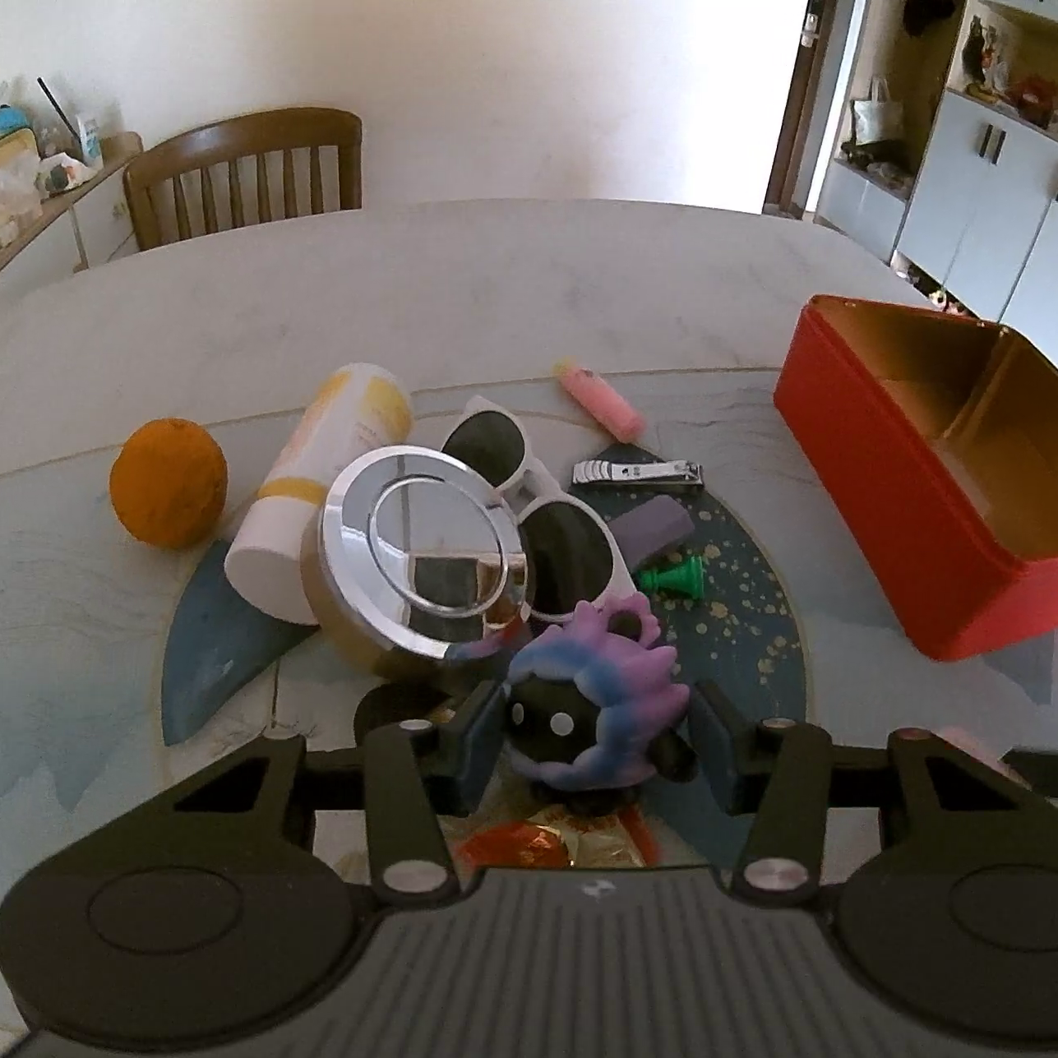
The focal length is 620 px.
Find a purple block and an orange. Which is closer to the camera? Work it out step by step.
Purple block: at (653, 527), depth ≈ 23.4 cm
Orange: at (168, 482), depth ≈ 19.4 cm
Depths: 19.4 < 23.4
Closer: orange
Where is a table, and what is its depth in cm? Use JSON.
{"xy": [521, 272], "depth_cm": 39.5}
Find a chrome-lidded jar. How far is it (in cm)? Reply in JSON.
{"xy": [427, 552], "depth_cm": 18.4}
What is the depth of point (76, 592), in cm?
19.8
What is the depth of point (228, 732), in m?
0.175
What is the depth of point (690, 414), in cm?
30.7
